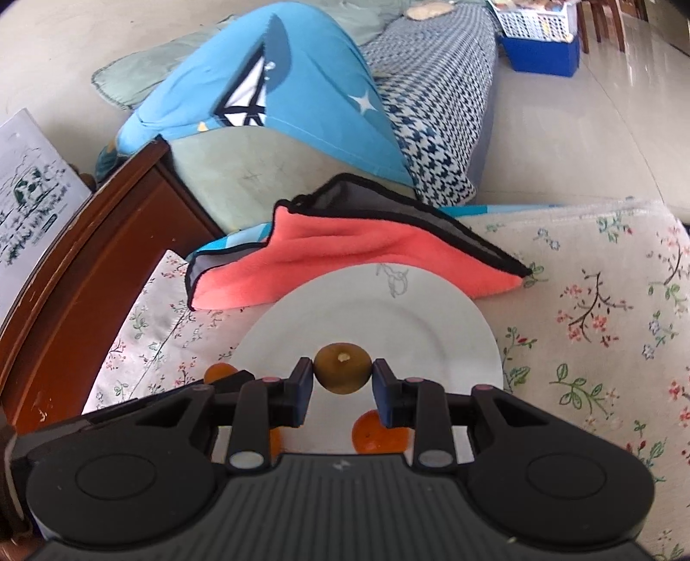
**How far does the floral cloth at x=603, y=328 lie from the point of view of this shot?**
14.9 centimeters.

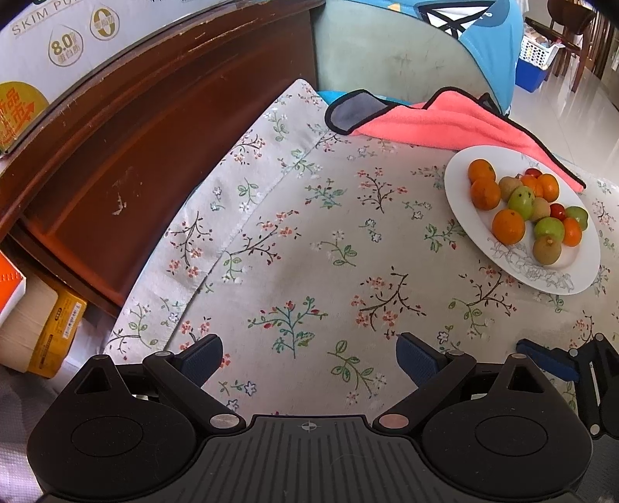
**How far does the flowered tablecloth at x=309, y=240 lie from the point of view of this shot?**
25.0 centimeters.

